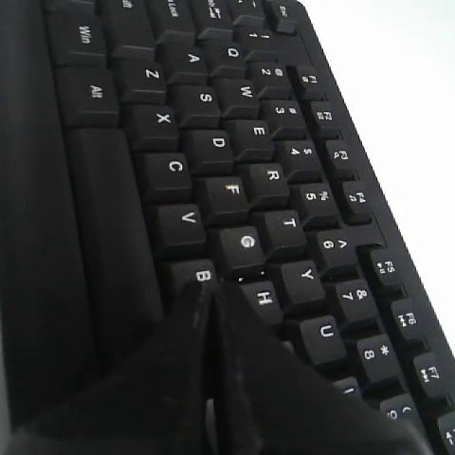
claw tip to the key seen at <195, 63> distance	0.106 meters
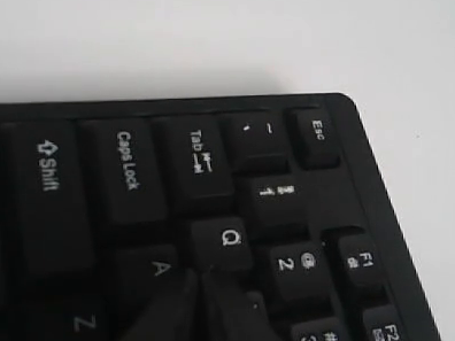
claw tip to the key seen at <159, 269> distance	0.018 meters
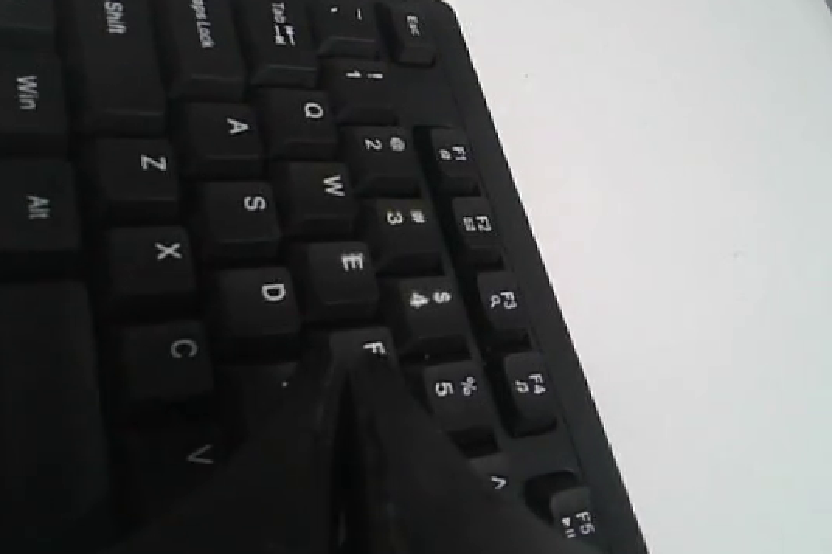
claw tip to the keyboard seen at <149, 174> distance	0.064 meters
